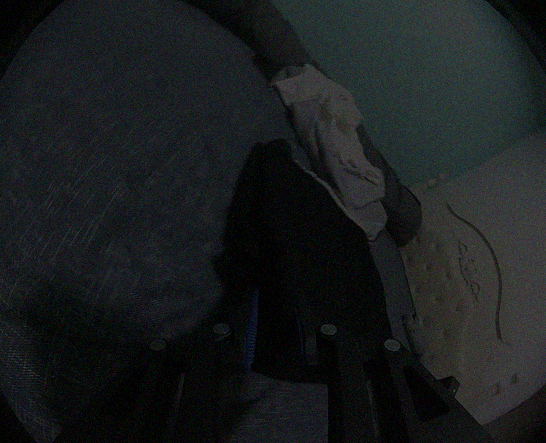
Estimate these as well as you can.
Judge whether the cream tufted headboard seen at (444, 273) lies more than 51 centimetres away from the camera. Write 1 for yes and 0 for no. 1
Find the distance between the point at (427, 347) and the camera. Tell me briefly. 55.1 centimetres.
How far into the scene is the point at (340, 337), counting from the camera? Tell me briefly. 7.3 centimetres, roughly.
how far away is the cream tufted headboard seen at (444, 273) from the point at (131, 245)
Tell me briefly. Close to 126.6 centimetres.
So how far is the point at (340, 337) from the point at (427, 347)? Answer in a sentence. I'd say 83.9 centimetres.
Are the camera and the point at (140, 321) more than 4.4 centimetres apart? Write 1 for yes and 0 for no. 1
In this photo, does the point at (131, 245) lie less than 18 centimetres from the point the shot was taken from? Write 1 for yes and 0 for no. 1
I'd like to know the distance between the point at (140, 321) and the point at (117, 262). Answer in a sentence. It comes to 3.5 centimetres.
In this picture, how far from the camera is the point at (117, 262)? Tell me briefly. Depth: 9.3 centimetres.
